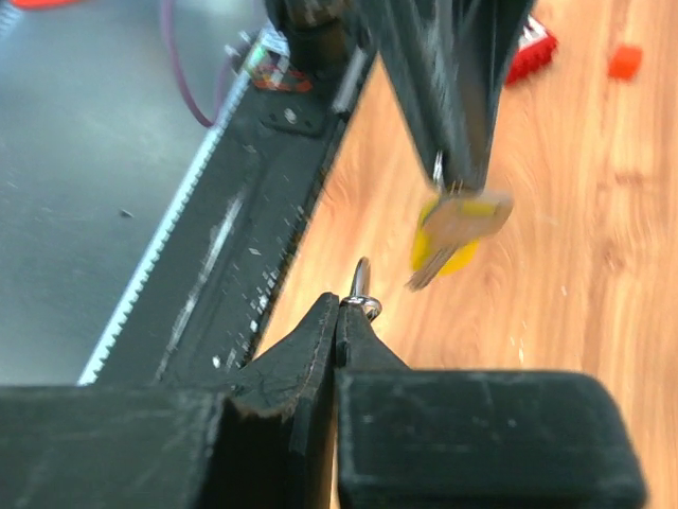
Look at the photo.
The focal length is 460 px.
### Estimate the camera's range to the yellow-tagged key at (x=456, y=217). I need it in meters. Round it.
0.13

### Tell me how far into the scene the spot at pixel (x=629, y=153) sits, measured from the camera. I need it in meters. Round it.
0.43

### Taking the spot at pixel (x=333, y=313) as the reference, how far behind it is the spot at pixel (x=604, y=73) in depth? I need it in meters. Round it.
0.35

